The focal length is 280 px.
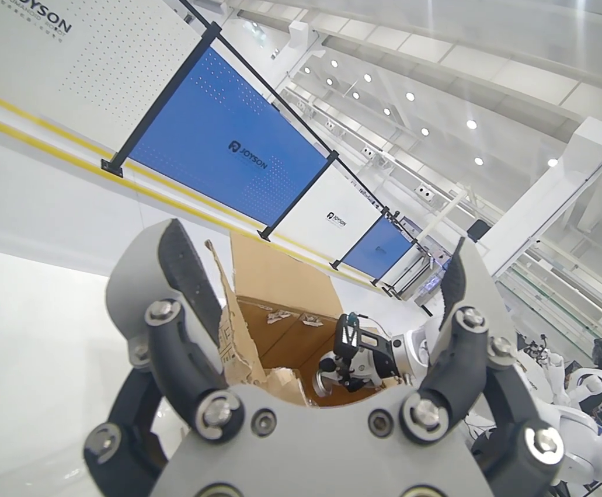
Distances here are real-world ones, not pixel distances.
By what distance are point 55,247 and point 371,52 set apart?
34.690 ft

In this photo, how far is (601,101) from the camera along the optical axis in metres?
4.844

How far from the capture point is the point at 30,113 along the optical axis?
1567mm

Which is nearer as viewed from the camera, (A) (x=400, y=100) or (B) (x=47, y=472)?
(B) (x=47, y=472)

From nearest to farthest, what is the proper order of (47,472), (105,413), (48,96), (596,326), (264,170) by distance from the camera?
(47,472) → (105,413) → (48,96) → (264,170) → (596,326)

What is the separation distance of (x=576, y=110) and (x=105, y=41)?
818.4cm

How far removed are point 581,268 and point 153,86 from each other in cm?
989.0

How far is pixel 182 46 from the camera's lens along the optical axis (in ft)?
5.391

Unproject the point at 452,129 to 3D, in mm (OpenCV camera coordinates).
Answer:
(4738, -3720, 8076)

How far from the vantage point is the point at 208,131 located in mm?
2045

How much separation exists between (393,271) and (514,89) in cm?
548.6

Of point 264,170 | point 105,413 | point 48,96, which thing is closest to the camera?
point 105,413

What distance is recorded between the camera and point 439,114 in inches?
318.88

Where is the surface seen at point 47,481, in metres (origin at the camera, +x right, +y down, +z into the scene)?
(-0.239, 0.219, 0.267)

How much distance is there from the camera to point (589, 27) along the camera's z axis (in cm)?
421.1

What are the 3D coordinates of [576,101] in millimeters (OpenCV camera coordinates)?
(6051, -3223, 5126)

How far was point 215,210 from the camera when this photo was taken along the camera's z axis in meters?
2.598

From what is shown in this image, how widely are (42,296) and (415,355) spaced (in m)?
0.560

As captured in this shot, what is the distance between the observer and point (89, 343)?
0.391 meters

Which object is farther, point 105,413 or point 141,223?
point 141,223

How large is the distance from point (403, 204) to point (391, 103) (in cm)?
348.7

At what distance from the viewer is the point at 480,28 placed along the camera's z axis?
583.8cm

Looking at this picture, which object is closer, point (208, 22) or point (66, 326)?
point (66, 326)
